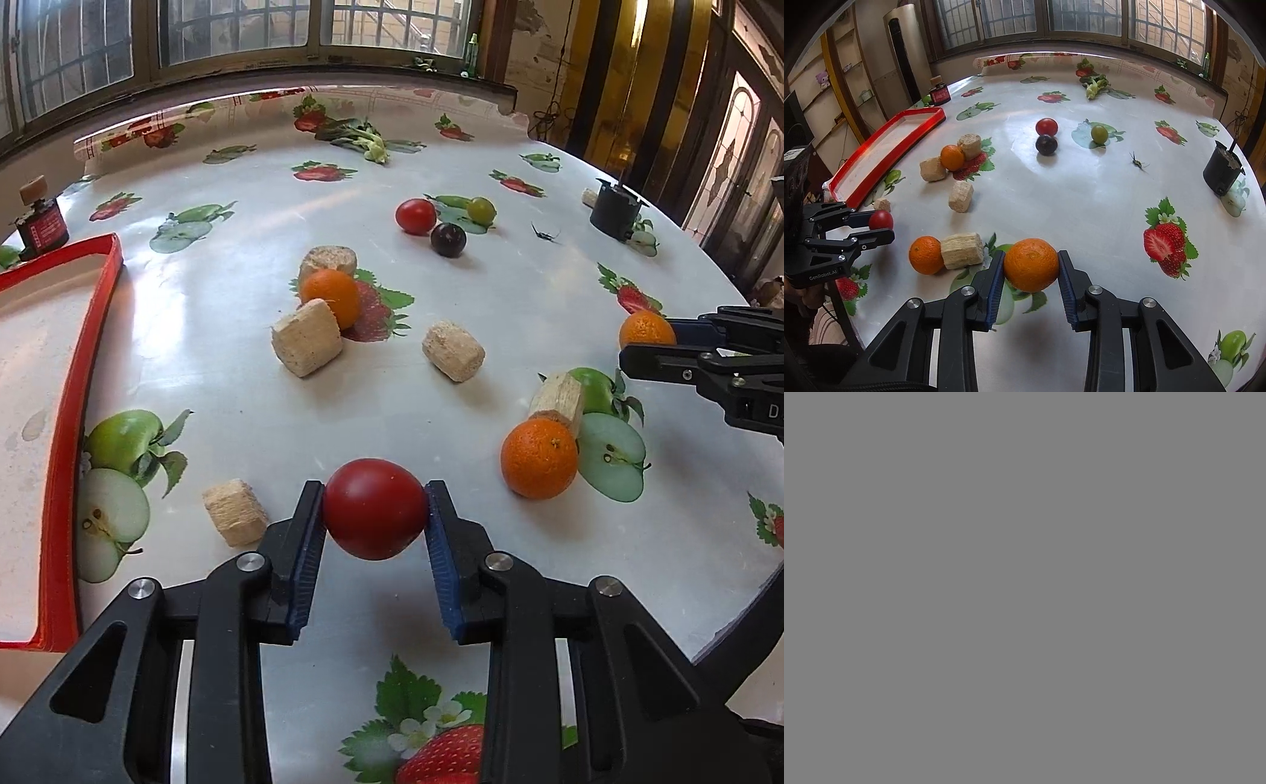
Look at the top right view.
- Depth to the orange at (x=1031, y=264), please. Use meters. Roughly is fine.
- 0.10 meters.
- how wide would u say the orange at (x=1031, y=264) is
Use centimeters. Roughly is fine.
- 3 centimeters.
